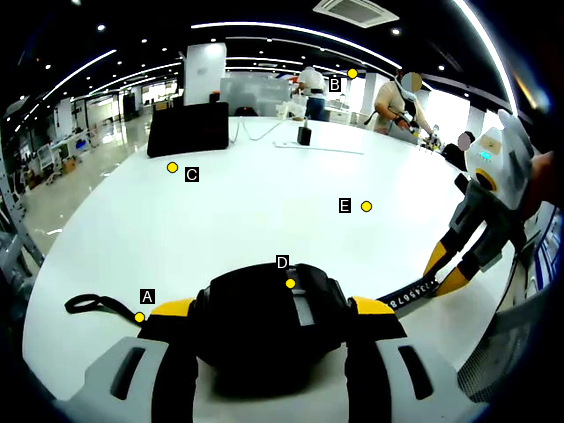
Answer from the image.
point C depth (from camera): 37 cm
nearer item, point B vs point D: point D
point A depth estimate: 11 cm
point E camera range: 30 cm
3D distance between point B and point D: 719 cm
